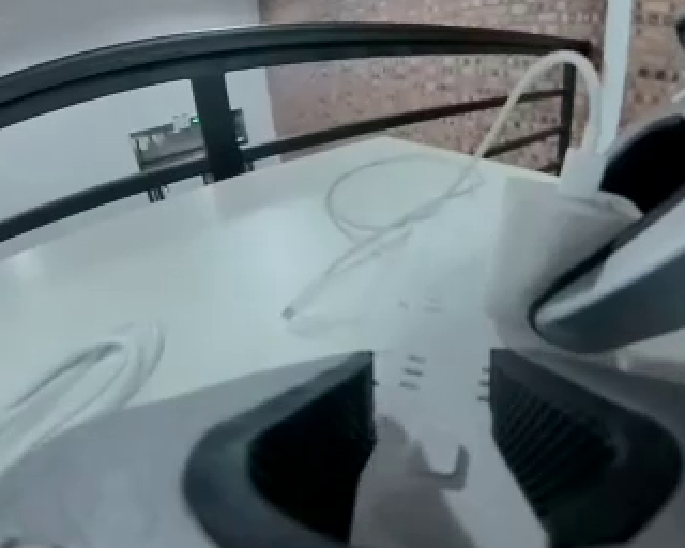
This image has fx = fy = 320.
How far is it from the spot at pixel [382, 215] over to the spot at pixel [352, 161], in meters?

0.187 m

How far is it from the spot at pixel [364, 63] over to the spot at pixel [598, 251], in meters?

3.019 m

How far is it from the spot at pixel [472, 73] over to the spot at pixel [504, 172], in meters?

1.821 m

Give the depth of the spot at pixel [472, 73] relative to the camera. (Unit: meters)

1.621 m

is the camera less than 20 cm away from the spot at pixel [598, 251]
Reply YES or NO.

YES

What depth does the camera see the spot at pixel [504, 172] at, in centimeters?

31.7 cm

